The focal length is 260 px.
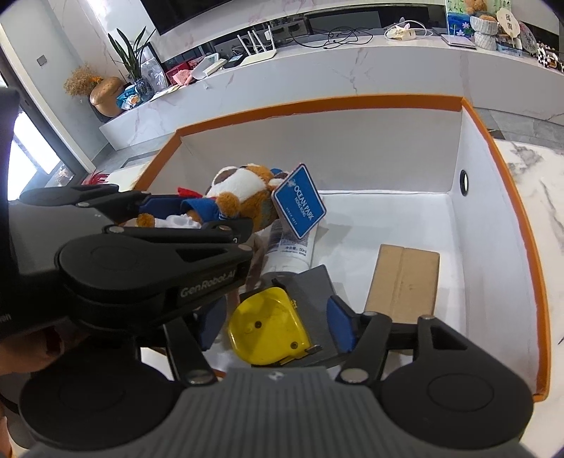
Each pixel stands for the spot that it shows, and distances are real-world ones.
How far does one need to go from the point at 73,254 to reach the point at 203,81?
153.5cm

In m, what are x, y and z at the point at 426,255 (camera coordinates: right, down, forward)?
(0.096, 0.011, 0.150)

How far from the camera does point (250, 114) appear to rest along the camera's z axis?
0.226 metres

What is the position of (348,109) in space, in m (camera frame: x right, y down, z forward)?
(0.059, -0.107, 0.197)

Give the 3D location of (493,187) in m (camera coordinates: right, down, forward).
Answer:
(0.135, -0.031, 0.122)

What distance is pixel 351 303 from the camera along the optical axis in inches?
8.17

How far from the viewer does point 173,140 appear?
10.18 inches

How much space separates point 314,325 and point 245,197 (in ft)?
0.323

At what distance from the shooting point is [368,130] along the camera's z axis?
20.7 cm

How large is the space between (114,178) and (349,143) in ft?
1.911

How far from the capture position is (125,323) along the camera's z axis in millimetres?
68

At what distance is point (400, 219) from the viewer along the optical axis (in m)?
0.238

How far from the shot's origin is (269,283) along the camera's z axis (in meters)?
0.195

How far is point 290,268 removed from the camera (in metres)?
0.210

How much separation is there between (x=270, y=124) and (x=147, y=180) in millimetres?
131

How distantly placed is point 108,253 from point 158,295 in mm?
24

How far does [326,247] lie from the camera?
0.810 ft

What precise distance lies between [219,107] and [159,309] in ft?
5.170

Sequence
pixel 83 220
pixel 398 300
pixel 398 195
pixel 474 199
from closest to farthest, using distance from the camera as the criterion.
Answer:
pixel 83 220 → pixel 398 300 → pixel 474 199 → pixel 398 195

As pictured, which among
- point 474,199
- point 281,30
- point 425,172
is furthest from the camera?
point 281,30

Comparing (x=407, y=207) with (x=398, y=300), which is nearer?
(x=398, y=300)

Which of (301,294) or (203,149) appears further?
(203,149)
